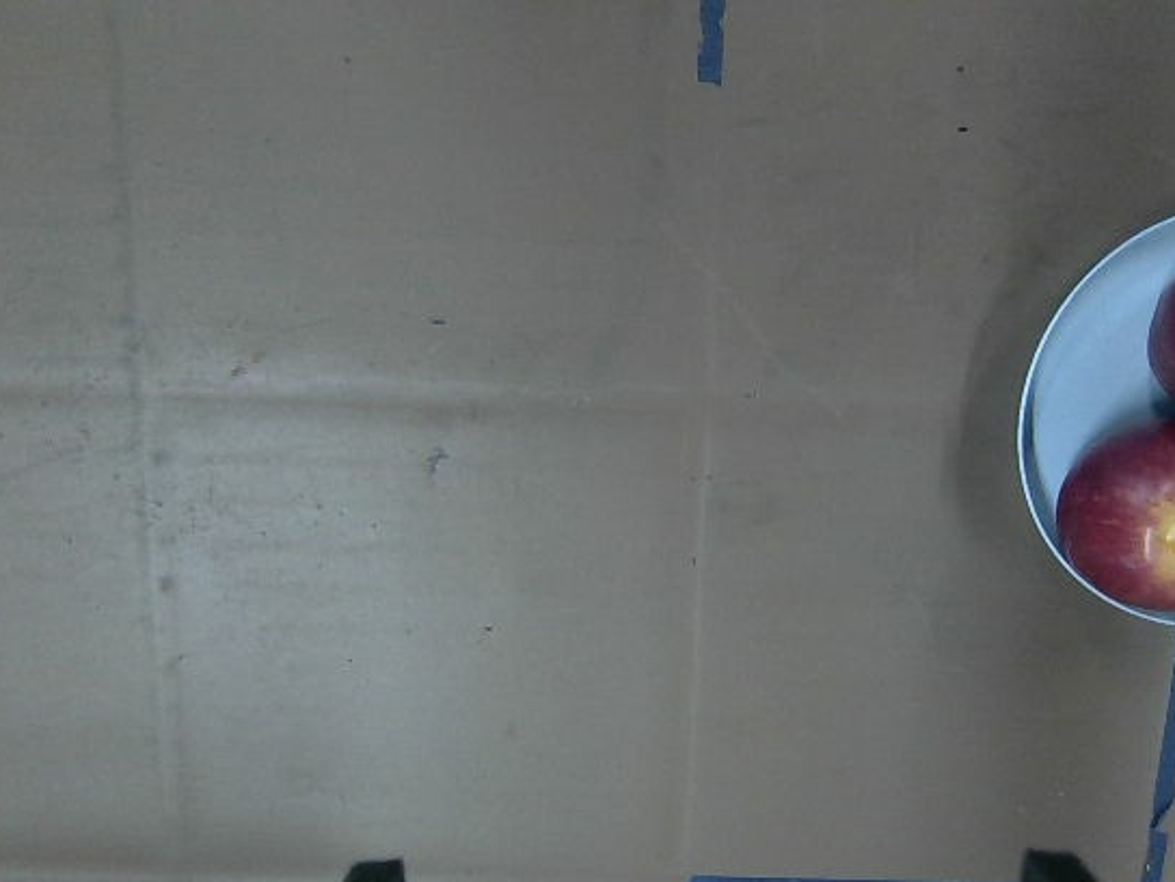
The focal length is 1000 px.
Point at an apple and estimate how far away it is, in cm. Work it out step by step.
Pixel: (1169, 509)
Endpoints: (1168, 420), (1168, 610)
Size in the image = 610 - 420 = 190 px
Real size ≈ 7.7 cm
Depth = focal length · real size / size in the image = 1000 · 7.7 / 190 = 40.5 cm
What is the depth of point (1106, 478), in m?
0.407
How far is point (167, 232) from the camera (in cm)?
43.3
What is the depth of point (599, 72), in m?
0.421
